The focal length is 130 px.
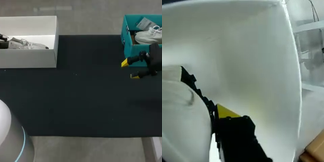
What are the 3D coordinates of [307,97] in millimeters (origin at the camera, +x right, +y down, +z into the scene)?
(991, 276, 1695)

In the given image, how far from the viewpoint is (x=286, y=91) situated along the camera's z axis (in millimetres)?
75

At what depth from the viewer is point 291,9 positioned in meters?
1.232

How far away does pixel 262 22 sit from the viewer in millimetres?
62

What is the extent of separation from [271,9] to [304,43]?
3.898 ft

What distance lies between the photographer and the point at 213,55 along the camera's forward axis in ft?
0.535

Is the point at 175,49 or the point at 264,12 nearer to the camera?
the point at 264,12

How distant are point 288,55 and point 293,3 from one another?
5.322ft

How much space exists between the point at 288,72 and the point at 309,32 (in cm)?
110.6

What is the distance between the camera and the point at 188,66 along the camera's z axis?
0.154 metres

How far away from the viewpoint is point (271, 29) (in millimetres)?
61

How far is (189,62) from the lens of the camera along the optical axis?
153 mm

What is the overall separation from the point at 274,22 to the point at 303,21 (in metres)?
1.676

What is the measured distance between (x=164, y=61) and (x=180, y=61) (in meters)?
0.023

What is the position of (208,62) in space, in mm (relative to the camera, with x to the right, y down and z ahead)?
(-47, -25, 165)

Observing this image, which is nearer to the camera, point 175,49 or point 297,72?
point 297,72

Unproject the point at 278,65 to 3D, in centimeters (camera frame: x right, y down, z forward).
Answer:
(2.1, -0.8, 7.1)

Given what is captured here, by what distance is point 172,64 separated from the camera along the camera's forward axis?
0.144 metres

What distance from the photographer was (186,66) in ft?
0.501
